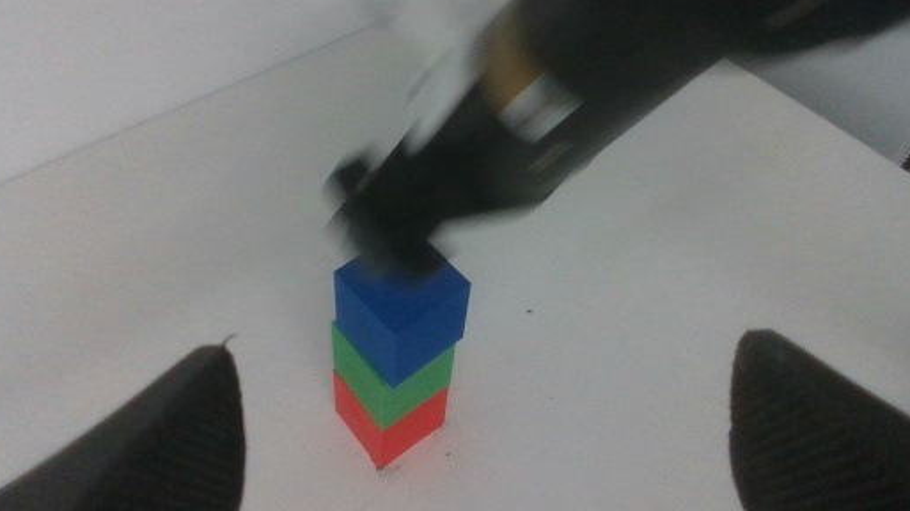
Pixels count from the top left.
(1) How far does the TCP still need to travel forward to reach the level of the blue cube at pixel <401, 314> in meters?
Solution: 0.246m.
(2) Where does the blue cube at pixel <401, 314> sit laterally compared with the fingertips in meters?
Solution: 0.033m left.
